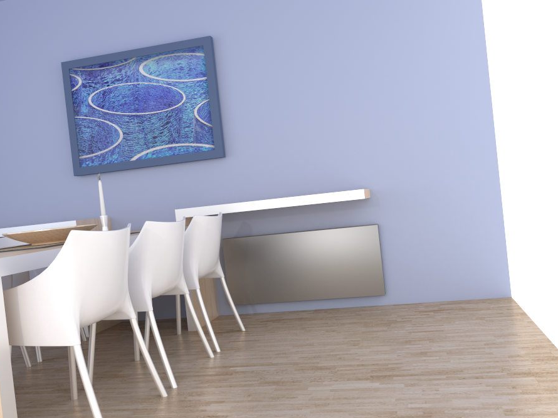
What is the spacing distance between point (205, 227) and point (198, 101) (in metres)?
1.27

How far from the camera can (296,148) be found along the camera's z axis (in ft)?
13.4

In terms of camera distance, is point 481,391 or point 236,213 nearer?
point 481,391

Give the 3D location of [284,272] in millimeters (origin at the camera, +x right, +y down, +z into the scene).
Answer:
(44, 466, 4055)

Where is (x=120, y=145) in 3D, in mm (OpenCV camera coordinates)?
(-1224, -490, 4339)

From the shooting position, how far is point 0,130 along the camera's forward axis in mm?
4670

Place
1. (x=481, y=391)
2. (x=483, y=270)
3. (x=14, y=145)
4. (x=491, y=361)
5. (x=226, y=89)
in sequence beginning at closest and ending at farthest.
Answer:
(x=481, y=391), (x=491, y=361), (x=483, y=270), (x=226, y=89), (x=14, y=145)

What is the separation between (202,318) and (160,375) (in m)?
1.11

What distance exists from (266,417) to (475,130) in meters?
2.54

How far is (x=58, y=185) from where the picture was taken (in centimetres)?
456

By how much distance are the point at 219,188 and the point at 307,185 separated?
68cm

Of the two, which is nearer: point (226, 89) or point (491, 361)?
point (491, 361)

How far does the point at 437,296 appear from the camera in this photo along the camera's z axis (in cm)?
388

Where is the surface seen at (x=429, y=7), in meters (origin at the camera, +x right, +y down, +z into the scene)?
(1.04, -1.40, 3.82)

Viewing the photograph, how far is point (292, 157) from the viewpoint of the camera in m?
4.09

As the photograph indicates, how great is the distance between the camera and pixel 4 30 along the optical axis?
4.63 metres

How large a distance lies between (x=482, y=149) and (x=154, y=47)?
252 cm

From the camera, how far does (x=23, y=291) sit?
213 cm

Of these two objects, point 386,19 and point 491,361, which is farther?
point 386,19

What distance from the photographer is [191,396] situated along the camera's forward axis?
2.47 m

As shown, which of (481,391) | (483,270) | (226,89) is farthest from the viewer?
(226,89)

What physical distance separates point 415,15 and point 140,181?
239cm

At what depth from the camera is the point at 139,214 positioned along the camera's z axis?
173 inches
